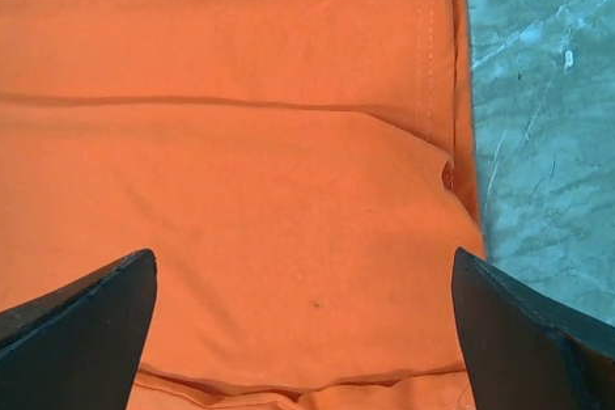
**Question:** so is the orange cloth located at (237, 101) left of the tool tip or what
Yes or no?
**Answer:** yes

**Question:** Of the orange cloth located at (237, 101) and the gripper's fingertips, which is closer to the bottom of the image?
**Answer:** the gripper's fingertips

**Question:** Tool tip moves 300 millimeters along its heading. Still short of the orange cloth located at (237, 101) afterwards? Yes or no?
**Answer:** no

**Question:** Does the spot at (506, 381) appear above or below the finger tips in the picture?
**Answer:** below

